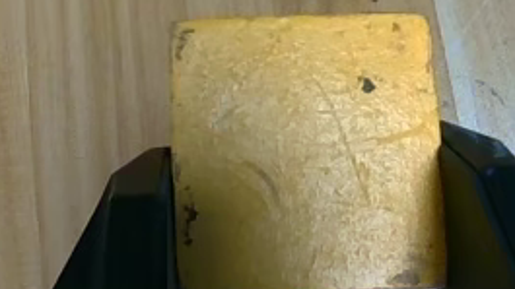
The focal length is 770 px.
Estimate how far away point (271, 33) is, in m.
0.11
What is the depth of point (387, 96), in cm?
11.1
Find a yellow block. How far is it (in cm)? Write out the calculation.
Position in the image: (306, 142)
Edge pixels: (174, 160), (436, 150)
Apparent size = sqrt((436 - 174)^2 + (160 - 150)^2) = 262 px
Actual size ≈ 3.8 cm
Distance from the camera = focal length * actual size / apparent size = 770 * 3.8 / 262 = 11.2 cm
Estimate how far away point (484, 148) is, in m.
0.11
